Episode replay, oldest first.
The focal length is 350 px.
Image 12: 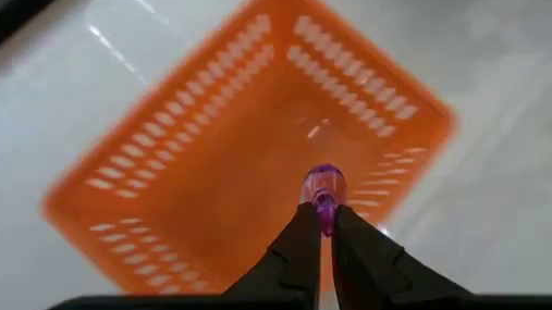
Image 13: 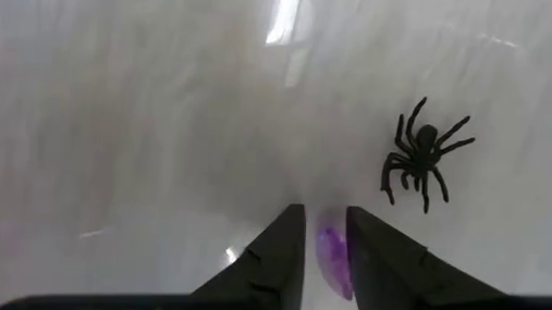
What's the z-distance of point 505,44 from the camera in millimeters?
around 99 mm
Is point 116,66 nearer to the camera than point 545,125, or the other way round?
point 116,66
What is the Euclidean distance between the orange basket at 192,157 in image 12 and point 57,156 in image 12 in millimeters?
around 80 mm
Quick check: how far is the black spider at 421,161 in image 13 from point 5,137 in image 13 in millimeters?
around 108 mm
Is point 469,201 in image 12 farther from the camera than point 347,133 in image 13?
yes
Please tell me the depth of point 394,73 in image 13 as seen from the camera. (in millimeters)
around 96 mm
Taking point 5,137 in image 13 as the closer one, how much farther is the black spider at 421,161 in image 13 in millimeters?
around 23 mm
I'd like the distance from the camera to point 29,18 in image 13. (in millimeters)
around 76 mm
